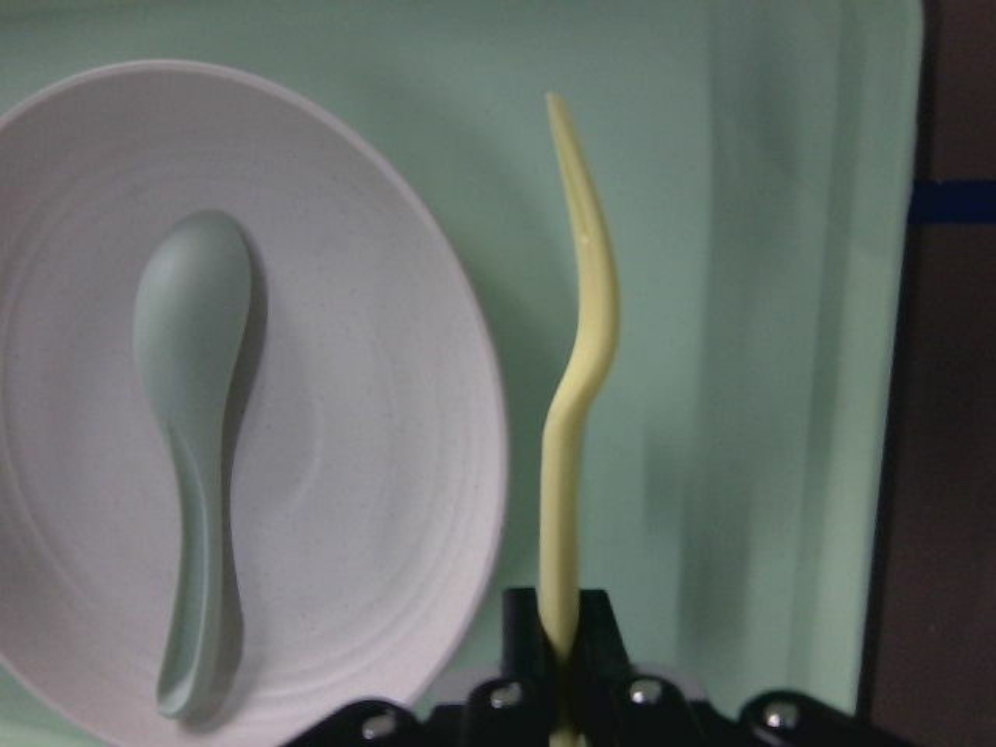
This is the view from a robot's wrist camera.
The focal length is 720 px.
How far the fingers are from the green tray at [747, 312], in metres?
0.090 metres away.
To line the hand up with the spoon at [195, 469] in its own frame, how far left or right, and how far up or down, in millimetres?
The gripper should go 102 millimetres left and 25 millimetres up.
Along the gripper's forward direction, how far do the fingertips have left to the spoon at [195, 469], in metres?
I'd say 0.052 metres.
